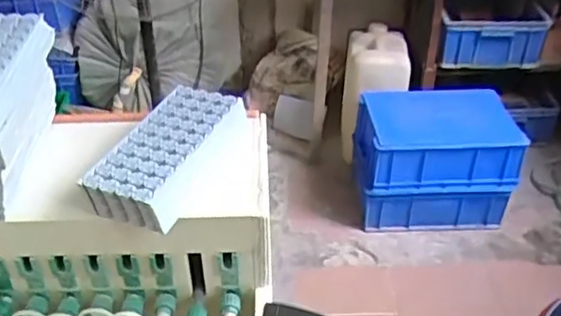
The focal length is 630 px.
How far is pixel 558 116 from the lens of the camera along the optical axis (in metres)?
2.137

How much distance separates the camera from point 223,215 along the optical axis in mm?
627

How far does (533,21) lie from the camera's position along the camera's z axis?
1767mm

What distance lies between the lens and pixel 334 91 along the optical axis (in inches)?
97.85

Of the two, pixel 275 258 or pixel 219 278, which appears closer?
pixel 219 278

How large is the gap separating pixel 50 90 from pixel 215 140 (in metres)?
0.218

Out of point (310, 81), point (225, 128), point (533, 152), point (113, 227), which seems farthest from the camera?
point (310, 81)

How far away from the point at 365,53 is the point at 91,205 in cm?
144.5

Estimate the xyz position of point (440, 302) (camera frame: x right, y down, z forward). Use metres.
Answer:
(0.508, 0.463, 1.988)

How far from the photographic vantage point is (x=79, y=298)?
0.682 meters

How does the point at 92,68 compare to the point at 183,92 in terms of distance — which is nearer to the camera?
the point at 183,92

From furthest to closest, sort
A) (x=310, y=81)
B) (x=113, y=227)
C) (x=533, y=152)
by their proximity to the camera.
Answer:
(x=310, y=81) > (x=533, y=152) > (x=113, y=227)

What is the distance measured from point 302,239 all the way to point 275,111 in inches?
26.24

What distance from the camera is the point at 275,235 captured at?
6.607ft

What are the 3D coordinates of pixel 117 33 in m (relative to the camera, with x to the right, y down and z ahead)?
(-0.594, -0.450, 2.296)

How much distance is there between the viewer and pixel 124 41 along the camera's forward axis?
232.0cm

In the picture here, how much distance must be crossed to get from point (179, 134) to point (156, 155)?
1.73 inches

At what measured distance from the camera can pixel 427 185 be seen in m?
1.896

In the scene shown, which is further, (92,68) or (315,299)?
(92,68)

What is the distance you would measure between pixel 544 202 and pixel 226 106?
1.522 meters

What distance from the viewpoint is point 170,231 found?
0.622 meters

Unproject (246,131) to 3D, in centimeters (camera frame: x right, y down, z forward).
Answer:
(-4.0, -3.0, 72.6)

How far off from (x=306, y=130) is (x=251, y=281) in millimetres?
1804
